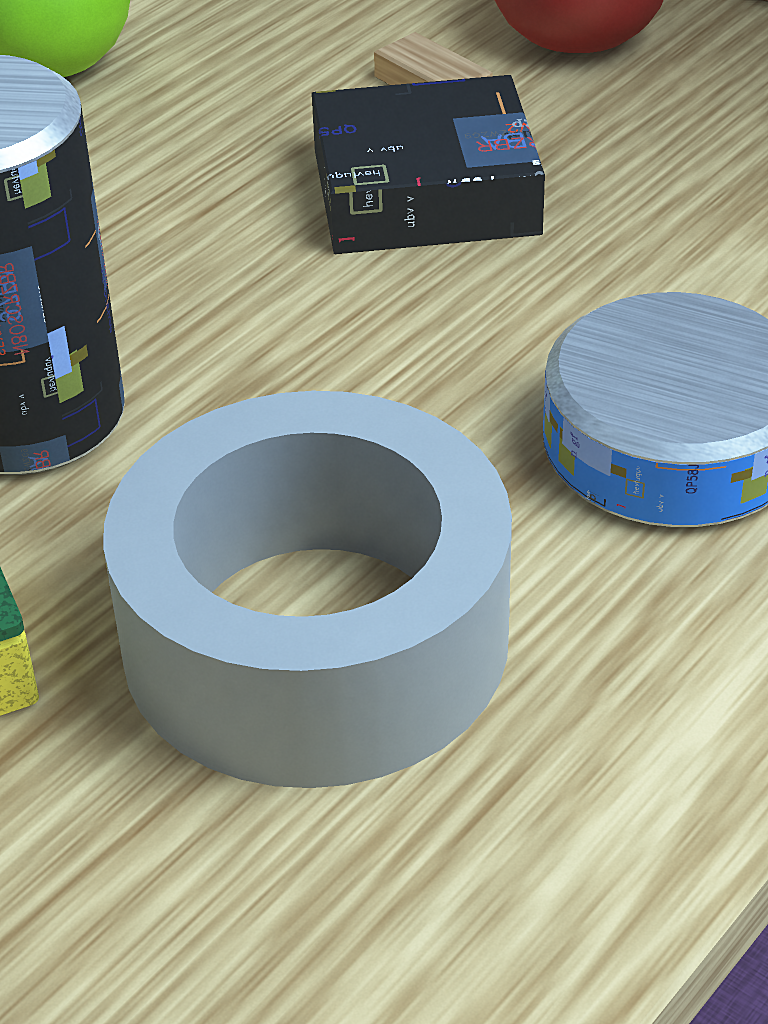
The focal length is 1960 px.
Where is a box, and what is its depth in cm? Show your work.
Location: (427, 164)
Endpoints: (319, 173), (537, 153)
Size in pixels = √((537 − 319)² + (173 − 153)²) = 219 px
Real size ≈ 8.2 cm
Distance from the camera = focal length × real size ÷ size in pixels = 1960 × 8.2 ÷ 219 = 73.4 cm
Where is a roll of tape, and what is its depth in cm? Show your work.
Location: (320, 668)
Endpoints: (110, 589), (509, 589)
Size in pixels = 509 − 110 = 399 px
Real size ≈ 11.1 cm
Distance from the camera = focal length × real size ÷ size in pixels = 1960 × 11.1 ÷ 399 = 54.5 cm
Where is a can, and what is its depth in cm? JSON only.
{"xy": [662, 409], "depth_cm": 60.4}
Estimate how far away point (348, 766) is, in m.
0.538
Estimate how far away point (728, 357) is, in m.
0.622
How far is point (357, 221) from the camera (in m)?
0.720
